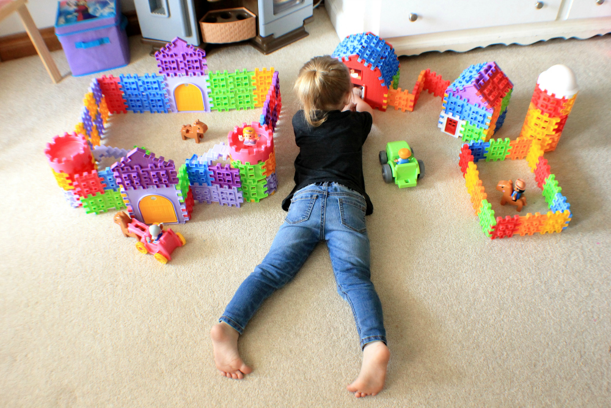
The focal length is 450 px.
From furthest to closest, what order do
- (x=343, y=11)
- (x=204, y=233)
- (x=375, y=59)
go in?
(x=343, y=11), (x=375, y=59), (x=204, y=233)

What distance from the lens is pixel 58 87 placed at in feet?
7.14

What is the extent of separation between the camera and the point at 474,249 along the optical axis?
1476 mm

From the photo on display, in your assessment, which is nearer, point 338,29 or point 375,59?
point 375,59

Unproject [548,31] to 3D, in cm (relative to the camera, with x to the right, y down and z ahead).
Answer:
(124, -88, 231)

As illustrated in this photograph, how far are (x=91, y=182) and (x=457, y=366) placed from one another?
1267 millimetres

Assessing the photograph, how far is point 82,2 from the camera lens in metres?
2.18

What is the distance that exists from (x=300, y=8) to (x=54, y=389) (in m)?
2.02

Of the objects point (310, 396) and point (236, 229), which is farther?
point (236, 229)

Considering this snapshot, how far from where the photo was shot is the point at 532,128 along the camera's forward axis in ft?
5.62

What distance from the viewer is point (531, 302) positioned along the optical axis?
134 centimetres

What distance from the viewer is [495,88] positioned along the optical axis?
1.70 meters

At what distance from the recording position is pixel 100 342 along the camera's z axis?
1.29m

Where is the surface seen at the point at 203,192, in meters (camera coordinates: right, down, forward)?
(-0.36, -0.04, 1.62)

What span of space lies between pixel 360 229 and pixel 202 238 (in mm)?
537

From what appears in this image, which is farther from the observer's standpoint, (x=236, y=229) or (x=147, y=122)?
(x=147, y=122)

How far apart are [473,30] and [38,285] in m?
2.18

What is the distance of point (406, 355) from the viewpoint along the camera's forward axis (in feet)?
4.08

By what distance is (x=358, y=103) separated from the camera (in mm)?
1837

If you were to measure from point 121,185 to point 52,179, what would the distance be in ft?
1.62

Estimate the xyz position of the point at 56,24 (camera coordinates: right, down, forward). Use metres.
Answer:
(-1.13, -0.81, 2.05)

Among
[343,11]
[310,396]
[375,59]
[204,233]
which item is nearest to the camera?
[310,396]

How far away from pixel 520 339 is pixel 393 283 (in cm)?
38
